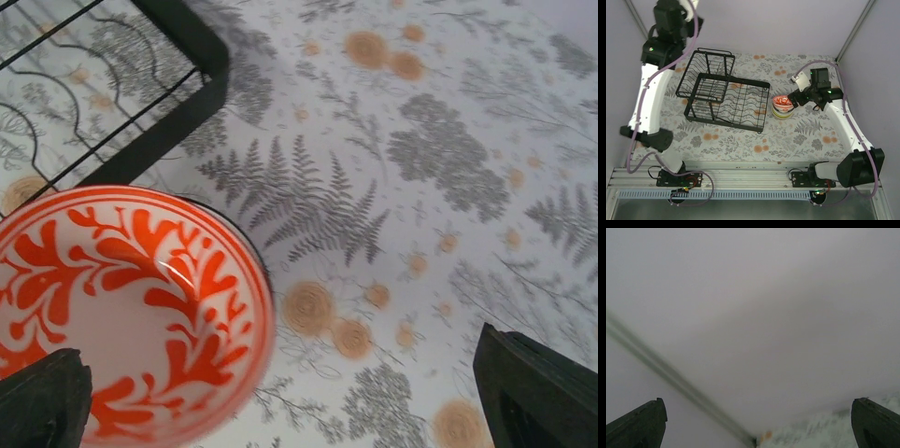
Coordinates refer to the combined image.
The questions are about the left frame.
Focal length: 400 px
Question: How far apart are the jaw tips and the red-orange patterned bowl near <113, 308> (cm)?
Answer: approx. 12.6 cm

